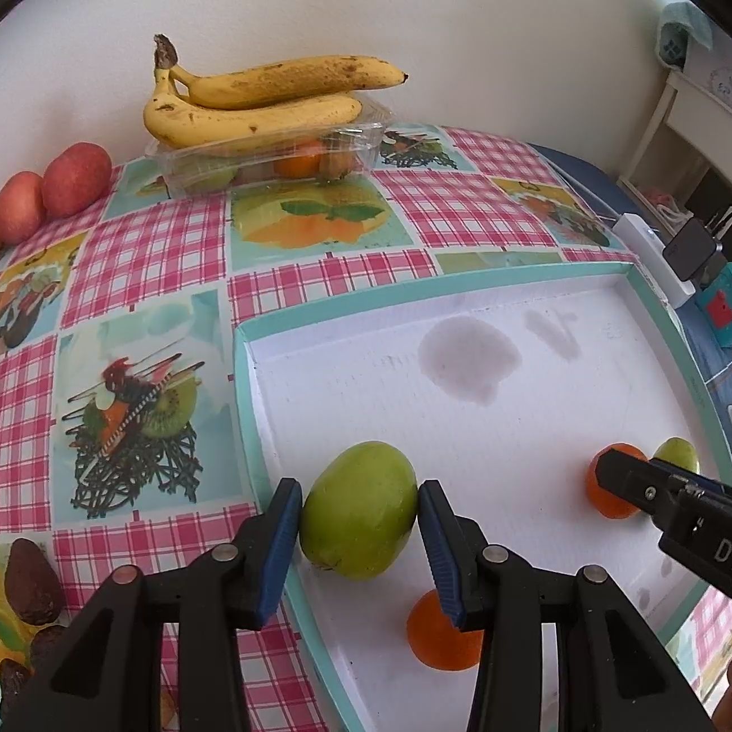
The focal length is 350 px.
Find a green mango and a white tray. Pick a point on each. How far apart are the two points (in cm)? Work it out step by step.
Green mango: at (357, 517), depth ≈ 10.2 cm
White tray: at (326, 374), depth ≈ 16.5 cm
Offset across the image ≈ 5.0 cm
Depth offset = 16.5 - 10.2 = 6.3 cm
Straight-line distance = √(offset across the image² + depth offset²) = √(5.0² + 6.3²) = 8.0 cm
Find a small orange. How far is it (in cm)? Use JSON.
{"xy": [445, 649], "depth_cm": 9.6}
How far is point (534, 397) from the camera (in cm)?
17.0
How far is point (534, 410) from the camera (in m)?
0.167
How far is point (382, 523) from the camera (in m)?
0.103
